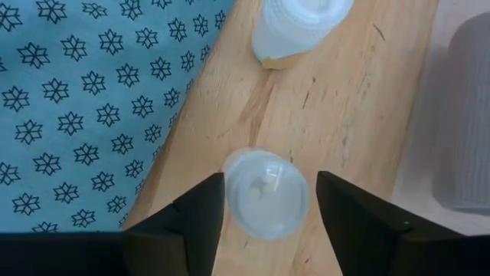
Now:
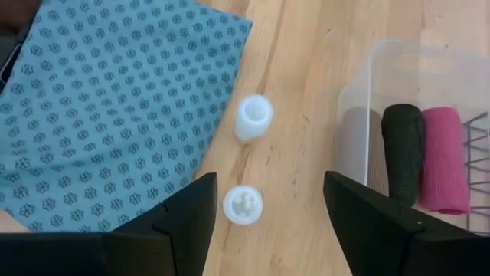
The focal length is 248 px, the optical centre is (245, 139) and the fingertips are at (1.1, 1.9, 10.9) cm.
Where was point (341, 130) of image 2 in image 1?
[438, 56]
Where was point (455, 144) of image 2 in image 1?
out of view
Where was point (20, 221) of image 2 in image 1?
out of view
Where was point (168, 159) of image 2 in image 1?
[119, 87]
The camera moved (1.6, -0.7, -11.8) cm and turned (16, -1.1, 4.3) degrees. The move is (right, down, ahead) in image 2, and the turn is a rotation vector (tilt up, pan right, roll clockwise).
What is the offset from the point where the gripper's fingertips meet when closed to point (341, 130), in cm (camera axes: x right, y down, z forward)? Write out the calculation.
Same point in image 1: (438, 56)
Lens distortion: small
Without the rotation = (438, 56) rotated by (-16, 1.1, -4.3) degrees = (430, 114)
Disparity in x = 430 − 341 = 89 px
Pixels from centre = 430 − 245 = 185 px
Depth = (focal length × move right − pixels from centre × move ahead) ÷ disparity = (248 × 1.6 − 185 × (-11.8)) ÷ 89 = (396.8 − (-2183)) ÷ 89 = 2579.8 ÷ 89 = 29.0 cm
Right of the camera = (x − centre x) × depth ÷ focal length = (341 − 245) × 29.0 ÷ 248 = 11.2 cm
Down from the camera = (y − centre y) × depth ÷ focal length = (130 − 139) × 29.0 ÷ 248 = -1.1 cm
Offset = (right, down, depth) − fingertips = (11.2, -1.1, 29.0) − (1.1, 1.9, 10.9) = (10.1, -3.0, 18.1) cm
Is that point where the fingertips would close? no
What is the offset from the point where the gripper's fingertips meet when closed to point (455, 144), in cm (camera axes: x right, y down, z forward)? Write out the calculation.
Same point in image 1: out of view, so can't triangulate
Estimated depth ≈ 25.0 cm
Right of the camera ≈ 21.4 cm
Down from the camera ≈ 0.5 cm
Offset = (right, down, depth) − fingertips = (21.4, 0.5, 25.0) − (1.1, 1.9, 10.9) = (20.3, -1.4, 14.1) cm
Is that point where the fingertips would close? no
